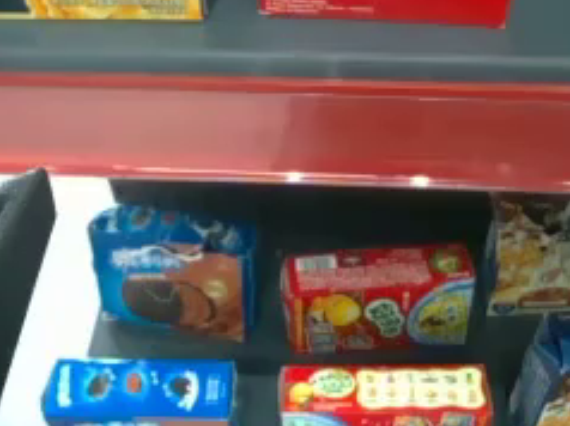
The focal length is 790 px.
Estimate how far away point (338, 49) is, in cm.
28.9
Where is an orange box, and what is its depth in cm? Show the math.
Position in the image: (372, 415)
Edges: (281, 416), (489, 416)
Span in the image = 489 - 281 = 208 px
Actual span: about 14.1 cm
Distance = focal length * actual span / span in the image = 790 * 14.1 / 208 = 53.6 cm
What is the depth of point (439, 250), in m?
0.597
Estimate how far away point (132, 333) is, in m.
0.649
